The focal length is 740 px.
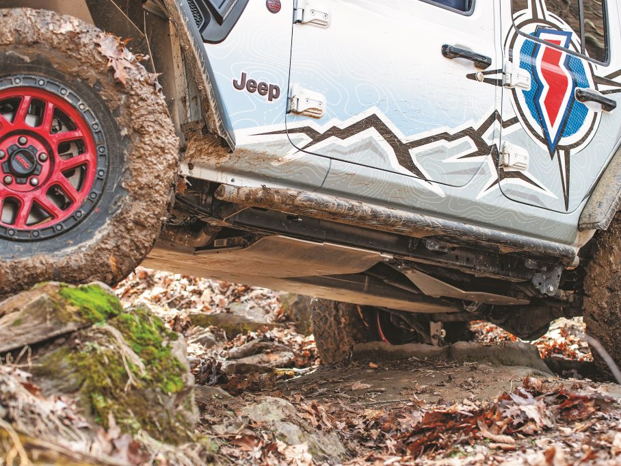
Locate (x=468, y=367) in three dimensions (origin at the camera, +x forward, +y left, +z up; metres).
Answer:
(4.63, -0.99, -0.85)

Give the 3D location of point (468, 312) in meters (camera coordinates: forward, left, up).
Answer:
(5.27, -1.13, -0.57)

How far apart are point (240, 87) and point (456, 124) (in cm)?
115

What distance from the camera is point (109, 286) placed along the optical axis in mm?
2576

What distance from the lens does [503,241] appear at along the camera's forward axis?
147 inches

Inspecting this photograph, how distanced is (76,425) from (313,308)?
156 inches

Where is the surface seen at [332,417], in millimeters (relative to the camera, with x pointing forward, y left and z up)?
(3466, -105, -868)

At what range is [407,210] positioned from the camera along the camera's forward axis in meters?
3.46

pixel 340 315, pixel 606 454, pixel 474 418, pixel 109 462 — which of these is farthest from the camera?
pixel 340 315

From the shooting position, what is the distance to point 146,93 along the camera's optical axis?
8.77 feet

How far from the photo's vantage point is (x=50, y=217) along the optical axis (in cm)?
253

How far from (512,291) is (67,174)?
296 centimetres

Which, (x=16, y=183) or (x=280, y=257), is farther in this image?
(x=280, y=257)

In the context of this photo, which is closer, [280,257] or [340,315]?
[280,257]

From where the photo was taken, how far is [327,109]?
10.3ft

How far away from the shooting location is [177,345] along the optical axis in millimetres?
2400

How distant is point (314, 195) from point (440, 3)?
3.99 feet

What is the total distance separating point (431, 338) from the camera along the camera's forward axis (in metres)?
5.52

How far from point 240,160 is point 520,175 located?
160 cm

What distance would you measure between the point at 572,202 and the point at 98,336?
282cm

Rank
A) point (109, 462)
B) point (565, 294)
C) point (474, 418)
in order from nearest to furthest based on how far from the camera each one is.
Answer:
point (109, 462)
point (474, 418)
point (565, 294)

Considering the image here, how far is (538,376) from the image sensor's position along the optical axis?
14.0ft

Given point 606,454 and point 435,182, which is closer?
point 606,454
